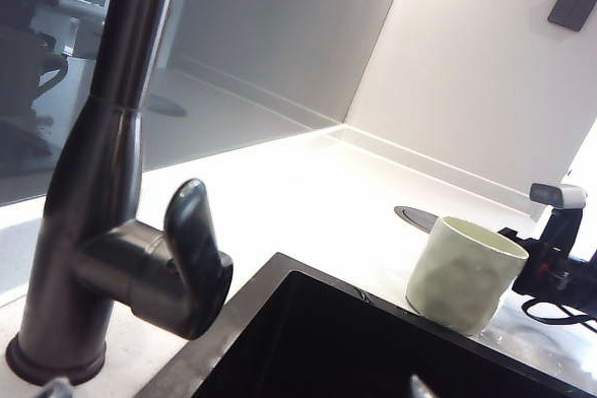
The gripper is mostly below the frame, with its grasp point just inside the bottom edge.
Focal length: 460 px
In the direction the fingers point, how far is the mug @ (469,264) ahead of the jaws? 11 inches
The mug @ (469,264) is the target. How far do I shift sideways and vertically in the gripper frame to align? right by 7 inches; down by 7 inches
